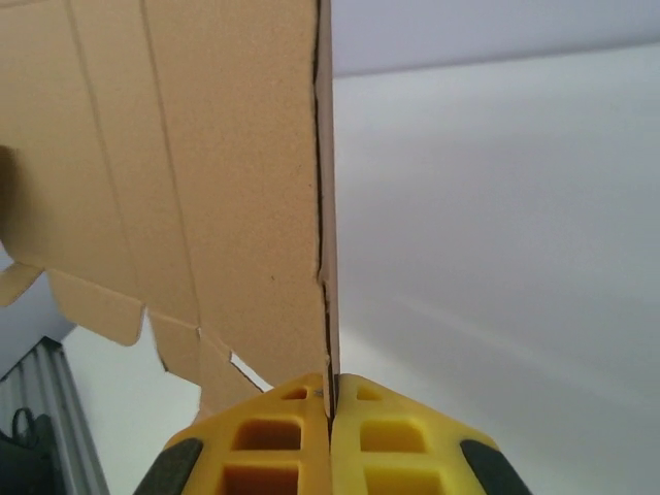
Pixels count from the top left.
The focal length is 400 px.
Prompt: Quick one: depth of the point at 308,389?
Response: ~8 cm

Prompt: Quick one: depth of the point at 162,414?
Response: ~44 cm

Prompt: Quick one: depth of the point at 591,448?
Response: ~24 cm

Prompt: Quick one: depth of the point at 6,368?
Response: ~65 cm

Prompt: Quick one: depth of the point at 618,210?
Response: ~33 cm

